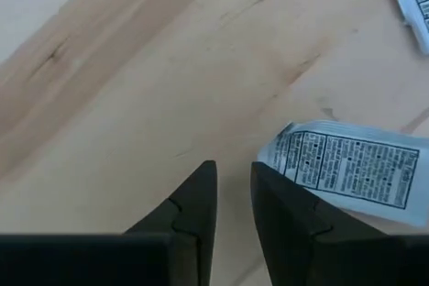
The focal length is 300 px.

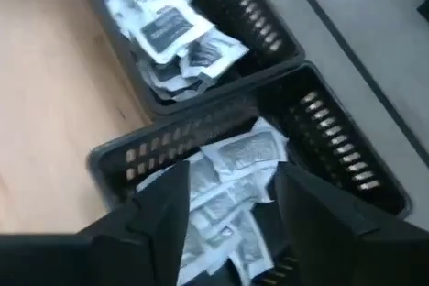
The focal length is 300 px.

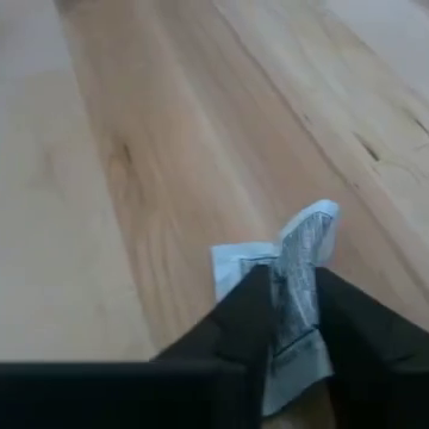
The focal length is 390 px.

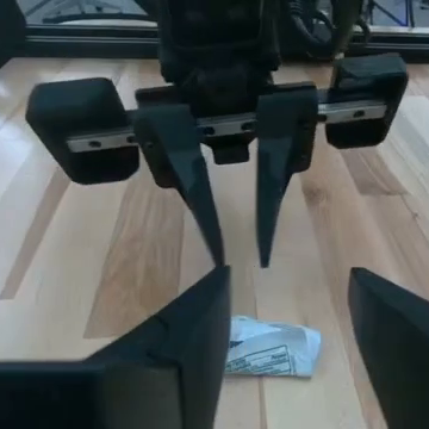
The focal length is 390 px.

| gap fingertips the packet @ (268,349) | 9.5 centimetres. |
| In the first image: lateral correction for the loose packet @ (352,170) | Right. |
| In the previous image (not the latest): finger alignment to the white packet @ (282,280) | 0.3 centimetres left / 0.7 centimetres up. |
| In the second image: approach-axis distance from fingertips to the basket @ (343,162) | 8.3 centimetres. |
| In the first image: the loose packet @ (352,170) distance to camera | 11.0 centimetres. |
